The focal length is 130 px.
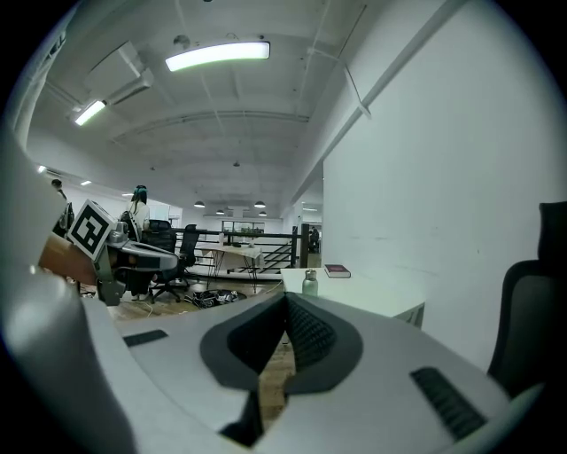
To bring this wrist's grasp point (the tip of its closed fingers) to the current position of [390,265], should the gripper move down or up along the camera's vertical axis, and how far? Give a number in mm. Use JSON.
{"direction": "down", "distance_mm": 180}

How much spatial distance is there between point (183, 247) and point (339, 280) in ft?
9.691

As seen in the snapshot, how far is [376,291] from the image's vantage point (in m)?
0.630

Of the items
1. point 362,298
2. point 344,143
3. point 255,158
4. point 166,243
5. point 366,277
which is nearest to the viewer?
point 362,298

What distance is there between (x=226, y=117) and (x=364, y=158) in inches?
116.96

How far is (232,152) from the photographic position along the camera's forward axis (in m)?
3.861

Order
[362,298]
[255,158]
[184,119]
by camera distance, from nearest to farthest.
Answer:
[362,298], [184,119], [255,158]

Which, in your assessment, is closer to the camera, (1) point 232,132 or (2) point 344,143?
(2) point 344,143

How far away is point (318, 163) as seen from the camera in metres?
1.983

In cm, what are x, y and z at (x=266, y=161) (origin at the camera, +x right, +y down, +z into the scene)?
(-74.7, -238.8, 454.0)

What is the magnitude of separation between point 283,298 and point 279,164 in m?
5.210

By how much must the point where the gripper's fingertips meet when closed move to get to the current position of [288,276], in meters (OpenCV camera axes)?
(0.019, 0.306, 0.843)

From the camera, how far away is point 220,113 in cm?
211.5

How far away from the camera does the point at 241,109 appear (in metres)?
2.095

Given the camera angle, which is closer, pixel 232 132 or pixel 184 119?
pixel 184 119

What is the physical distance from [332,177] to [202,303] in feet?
7.843

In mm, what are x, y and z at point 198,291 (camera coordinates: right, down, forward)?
(-1563, 1136, 1995)

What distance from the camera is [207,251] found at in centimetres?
227.3

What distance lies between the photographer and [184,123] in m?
2.212

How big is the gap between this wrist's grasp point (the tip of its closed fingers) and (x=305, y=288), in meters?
0.539

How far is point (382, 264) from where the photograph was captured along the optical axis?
750 mm

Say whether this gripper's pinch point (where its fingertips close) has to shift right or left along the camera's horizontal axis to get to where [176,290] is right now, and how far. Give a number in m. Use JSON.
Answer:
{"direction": "left", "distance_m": 1.930}

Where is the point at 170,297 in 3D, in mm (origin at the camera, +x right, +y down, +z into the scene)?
(-1822, 1099, 1557)

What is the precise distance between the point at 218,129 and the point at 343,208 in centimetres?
359.2

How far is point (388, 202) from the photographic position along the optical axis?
2.375ft

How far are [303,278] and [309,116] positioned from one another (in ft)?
9.942
